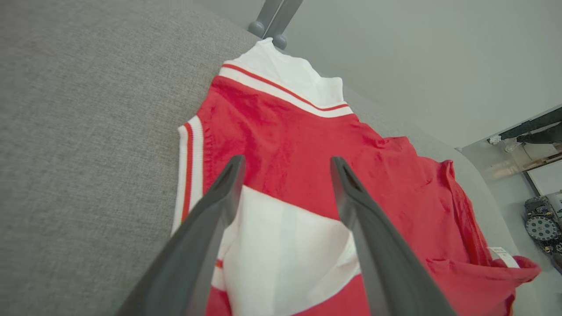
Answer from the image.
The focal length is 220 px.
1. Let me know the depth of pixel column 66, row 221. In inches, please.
3.9 in.
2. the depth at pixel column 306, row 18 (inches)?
Depth: 20.4 in.
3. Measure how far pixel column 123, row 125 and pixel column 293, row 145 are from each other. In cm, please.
My estimate is 12.5 cm.
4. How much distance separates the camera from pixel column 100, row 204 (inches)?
Approximately 4.3 in.
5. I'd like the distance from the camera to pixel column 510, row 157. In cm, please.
About 283.6 cm.
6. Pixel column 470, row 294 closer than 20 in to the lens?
Yes.
